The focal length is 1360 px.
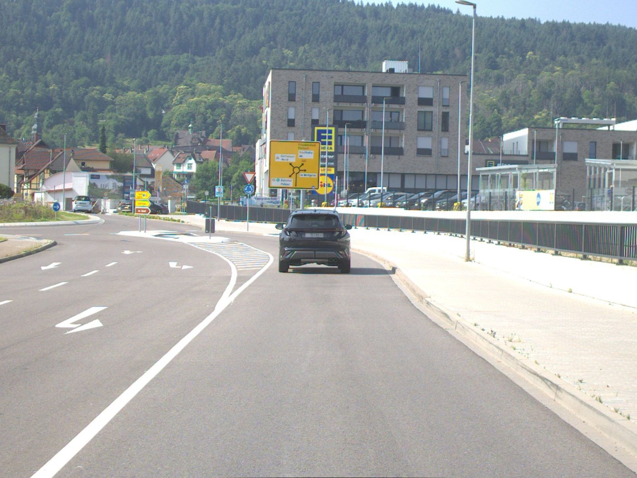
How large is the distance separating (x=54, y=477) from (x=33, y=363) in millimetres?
6078

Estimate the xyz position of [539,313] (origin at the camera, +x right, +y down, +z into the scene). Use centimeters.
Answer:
(320, 107, 1977)

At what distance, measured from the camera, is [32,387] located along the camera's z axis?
12.1 m

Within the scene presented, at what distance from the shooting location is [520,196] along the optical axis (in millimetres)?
76760

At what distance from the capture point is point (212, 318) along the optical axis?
65.7 feet

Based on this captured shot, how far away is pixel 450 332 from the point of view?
59.5 feet

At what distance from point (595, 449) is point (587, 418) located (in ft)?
4.54

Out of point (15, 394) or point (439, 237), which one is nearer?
point (15, 394)

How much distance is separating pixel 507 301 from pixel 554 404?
11616 mm

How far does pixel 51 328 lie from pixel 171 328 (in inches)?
63.3

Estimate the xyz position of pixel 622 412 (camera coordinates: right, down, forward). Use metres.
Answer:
(2.25, 1.28, 10.10)

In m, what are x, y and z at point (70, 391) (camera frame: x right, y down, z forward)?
(-2.14, 1.31, 11.79)

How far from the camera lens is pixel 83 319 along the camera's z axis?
19892 mm

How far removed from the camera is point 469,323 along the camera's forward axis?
60.1ft

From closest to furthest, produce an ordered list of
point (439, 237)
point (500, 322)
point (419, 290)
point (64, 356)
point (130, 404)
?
point (130, 404) < point (64, 356) < point (500, 322) < point (419, 290) < point (439, 237)

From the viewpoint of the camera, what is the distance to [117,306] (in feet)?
73.9

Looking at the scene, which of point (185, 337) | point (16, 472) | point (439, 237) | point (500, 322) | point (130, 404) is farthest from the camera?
point (439, 237)

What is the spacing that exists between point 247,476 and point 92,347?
307 inches

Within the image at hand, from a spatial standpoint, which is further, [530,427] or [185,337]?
[185,337]

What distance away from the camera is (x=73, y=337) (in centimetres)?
1685

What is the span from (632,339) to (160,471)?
29.8 ft

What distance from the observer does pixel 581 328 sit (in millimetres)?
17357

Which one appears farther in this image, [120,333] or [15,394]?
[120,333]
